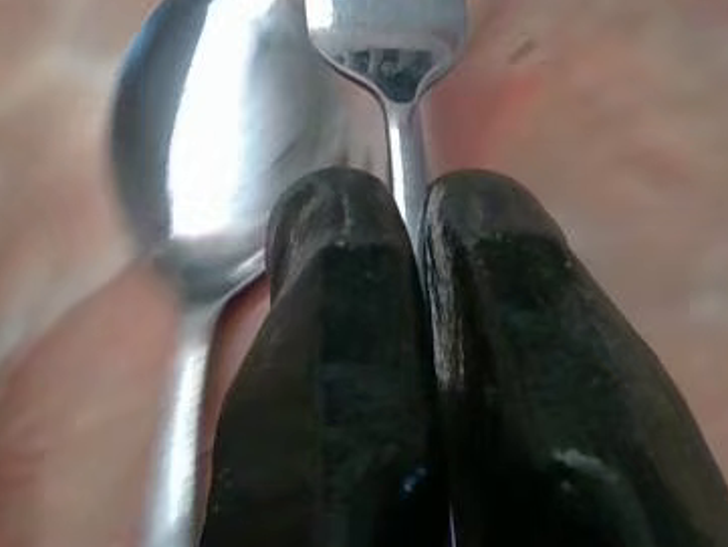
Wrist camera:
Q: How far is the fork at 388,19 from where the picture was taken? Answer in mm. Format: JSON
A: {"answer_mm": 134}
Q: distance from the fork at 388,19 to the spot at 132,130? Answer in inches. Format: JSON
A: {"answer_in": 1.9}
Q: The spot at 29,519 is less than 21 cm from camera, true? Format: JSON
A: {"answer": true}
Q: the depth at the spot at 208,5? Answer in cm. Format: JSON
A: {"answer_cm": 13.4}
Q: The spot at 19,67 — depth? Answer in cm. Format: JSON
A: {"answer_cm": 16.2}
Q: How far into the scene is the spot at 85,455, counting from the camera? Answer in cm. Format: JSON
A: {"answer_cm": 12.5}
